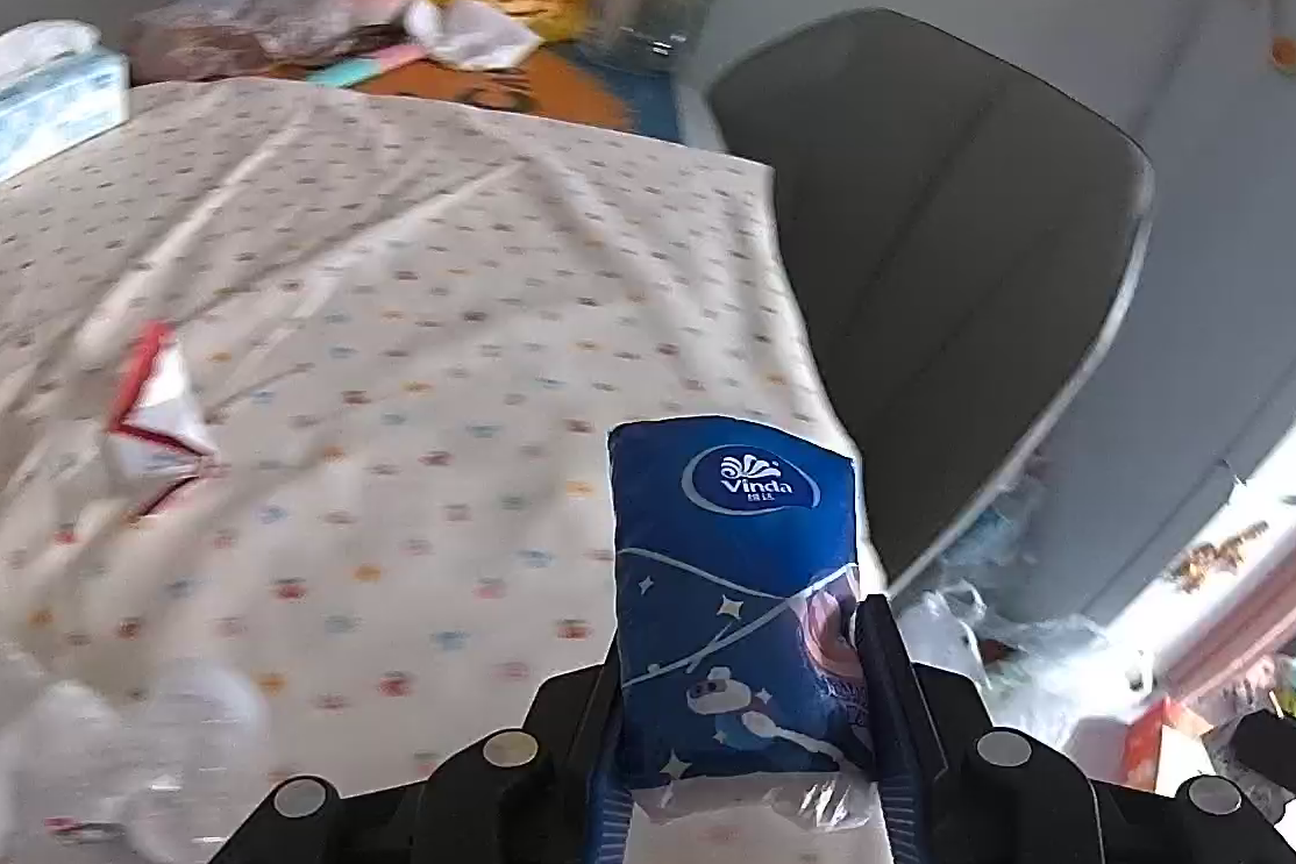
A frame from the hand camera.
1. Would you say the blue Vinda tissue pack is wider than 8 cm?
no
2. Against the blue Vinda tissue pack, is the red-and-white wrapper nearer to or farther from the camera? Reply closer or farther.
farther
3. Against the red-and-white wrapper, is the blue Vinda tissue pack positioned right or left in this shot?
right
